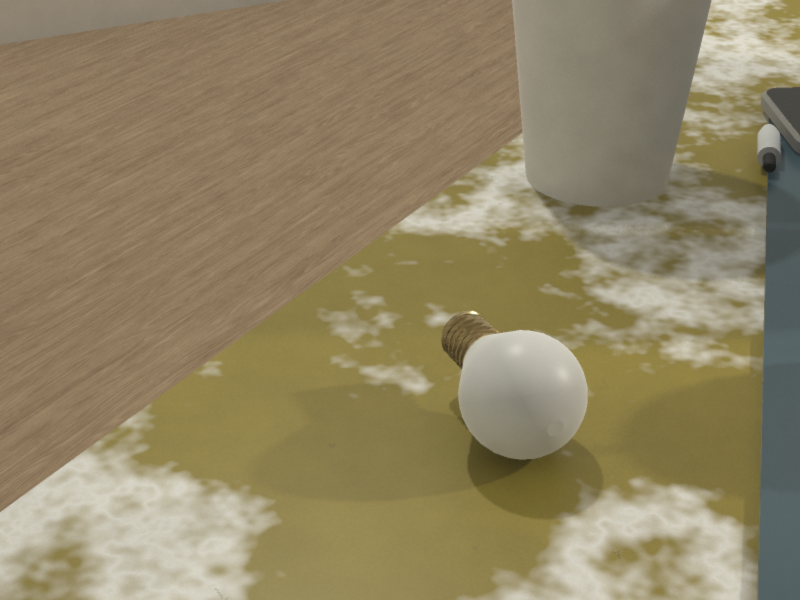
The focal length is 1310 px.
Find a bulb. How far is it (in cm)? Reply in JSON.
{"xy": [515, 387], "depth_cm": 37.2}
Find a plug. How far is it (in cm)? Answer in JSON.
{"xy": [768, 147], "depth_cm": 56.7}
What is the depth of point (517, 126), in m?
2.848
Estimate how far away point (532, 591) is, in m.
0.344
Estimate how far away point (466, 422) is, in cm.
38.6
